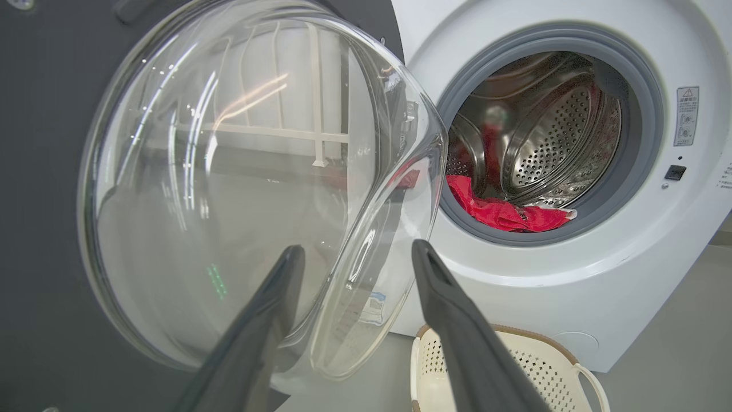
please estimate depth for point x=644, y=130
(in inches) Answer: Roughly 14.1 inches from the viewpoint.
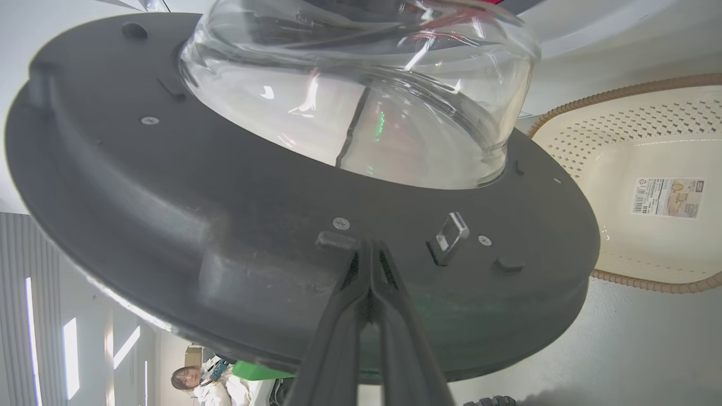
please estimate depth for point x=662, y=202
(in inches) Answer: Roughly 14.5 inches from the viewpoint.
